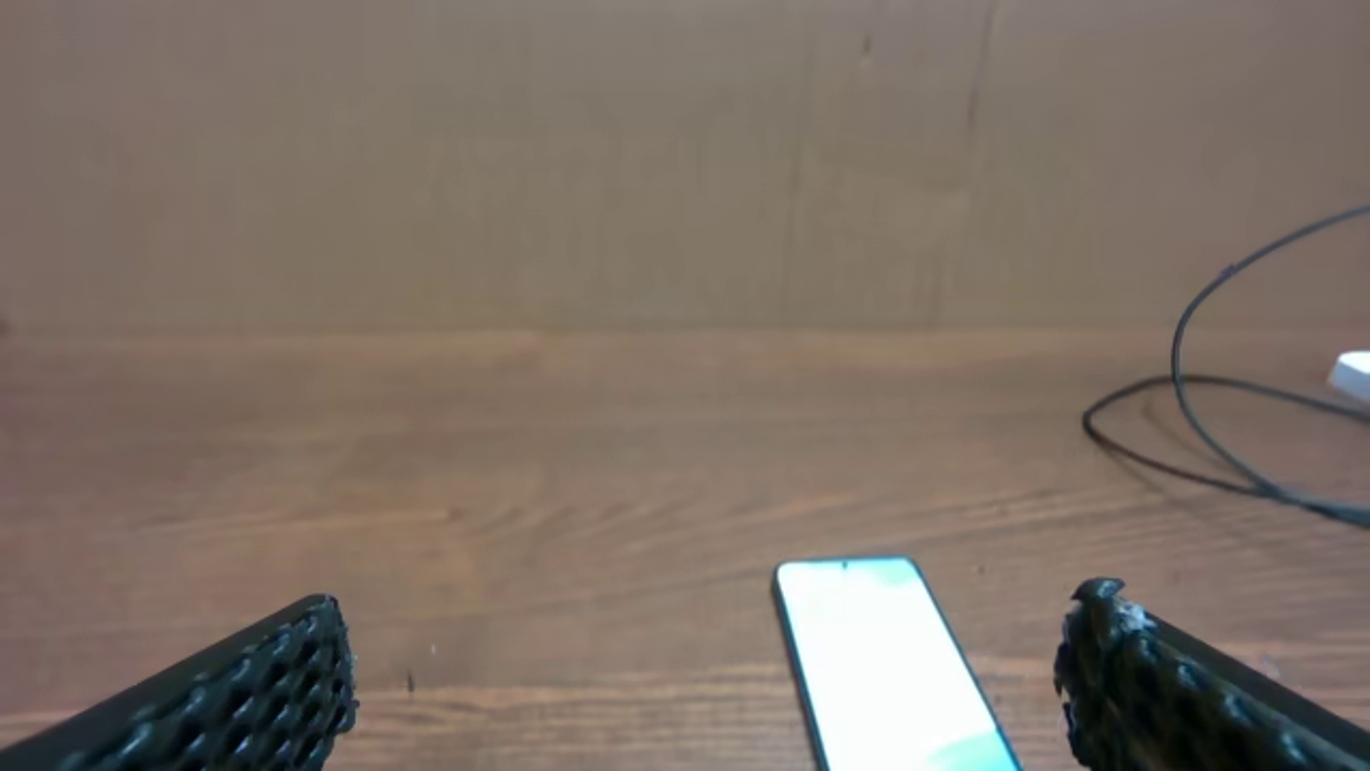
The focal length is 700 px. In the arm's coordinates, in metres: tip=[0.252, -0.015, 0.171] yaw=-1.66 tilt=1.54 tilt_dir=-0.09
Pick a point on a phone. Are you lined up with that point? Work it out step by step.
Phone: at (895, 709)
Where the gripper would land, going straight down: below the image
Error right in the image ≈ 0.095 m
Error up in the image ≈ 0.124 m
Image right, in the arm's axes = (cos(yaw), sin(yaw)) = (cos(-1.66), sin(-1.66)) = (-0.089, -0.996)
Image up, in the arm's axes = (-sin(yaw), cos(yaw)) = (0.996, -0.089)
Move = error right × image right + error up × image up = 0.095 × (-0.089, -0.996) + 0.124 × (0.996, -0.089) = (0.115, -0.106) m
Goal = tip + move = (0.252, -0.015) + (0.115, -0.106) = (0.367, -0.121) m
Length of the move = √(0.115² + (-0.106)²) = 0.156 m
Lined up (within 0.02 m)? 0.156 ≥ 0.02, so no
